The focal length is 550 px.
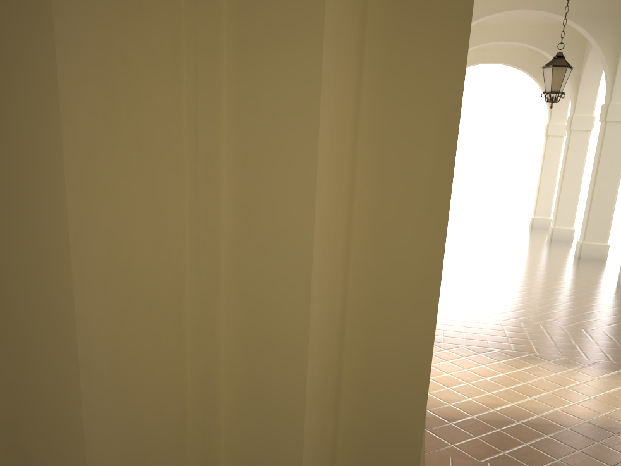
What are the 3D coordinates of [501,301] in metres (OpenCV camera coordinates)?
(3.40, 1.22, 9.73)

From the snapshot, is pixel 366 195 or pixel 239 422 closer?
pixel 239 422

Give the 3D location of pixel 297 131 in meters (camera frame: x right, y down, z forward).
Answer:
(-0.04, -0.31, 1.76)

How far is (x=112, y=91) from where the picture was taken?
1248mm

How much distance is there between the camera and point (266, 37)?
1750 millimetres

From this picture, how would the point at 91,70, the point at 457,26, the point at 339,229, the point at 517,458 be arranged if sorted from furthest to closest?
the point at 517,458 → the point at 457,26 → the point at 339,229 → the point at 91,70

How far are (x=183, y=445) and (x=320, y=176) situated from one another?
3.17 feet

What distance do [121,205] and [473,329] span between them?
7.39 meters

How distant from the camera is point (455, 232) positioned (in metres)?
19.8

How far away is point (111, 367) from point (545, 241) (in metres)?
19.3

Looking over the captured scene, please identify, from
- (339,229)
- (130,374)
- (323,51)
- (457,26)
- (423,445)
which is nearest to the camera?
(130,374)

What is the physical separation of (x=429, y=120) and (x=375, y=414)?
1.50 meters

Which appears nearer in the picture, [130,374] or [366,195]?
[130,374]

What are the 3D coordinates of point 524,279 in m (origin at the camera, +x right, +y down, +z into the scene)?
(4.60, 1.00, 11.85)

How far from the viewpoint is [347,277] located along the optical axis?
268cm

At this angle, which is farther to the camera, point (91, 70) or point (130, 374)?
point (130, 374)

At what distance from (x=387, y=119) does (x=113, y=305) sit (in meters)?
1.76

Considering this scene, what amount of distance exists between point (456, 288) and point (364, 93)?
8.53 m

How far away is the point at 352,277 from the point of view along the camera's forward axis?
2797mm

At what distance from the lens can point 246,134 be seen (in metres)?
1.80

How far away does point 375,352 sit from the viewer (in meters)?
2.82

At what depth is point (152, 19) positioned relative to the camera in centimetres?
141

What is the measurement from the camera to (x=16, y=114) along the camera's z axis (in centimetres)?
110
